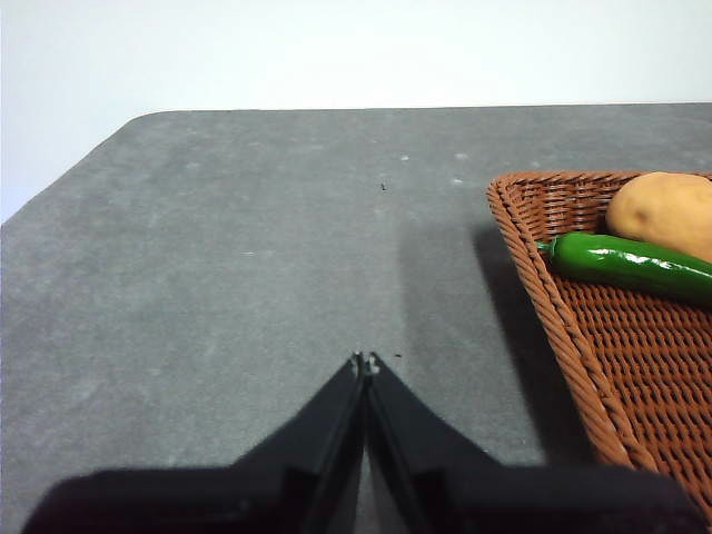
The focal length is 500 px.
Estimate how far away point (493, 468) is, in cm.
5.7
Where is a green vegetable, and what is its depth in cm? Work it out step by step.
Pixel: (630, 264)
Edges: (621, 287), (631, 240)
Size in the image = √((631 - 621)² + (287 - 240)²) = 48 px
True size ≈ 3.2 cm
Depth = focal length · true size / size in the image = 500 · 3.2 / 48 = 33.3 cm
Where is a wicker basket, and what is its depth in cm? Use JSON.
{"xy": [577, 334], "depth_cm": 23.7}
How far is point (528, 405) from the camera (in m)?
0.275
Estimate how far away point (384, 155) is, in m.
0.593
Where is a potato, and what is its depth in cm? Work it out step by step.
Pixel: (665, 213)
Edges: (656, 244), (677, 174)
Size in the image = √((677 - 656)² + (244 - 174)²) = 73 px
True size ≈ 5.0 cm
Depth = focal length · true size / size in the image = 500 · 5.0 / 73 = 34.2 cm
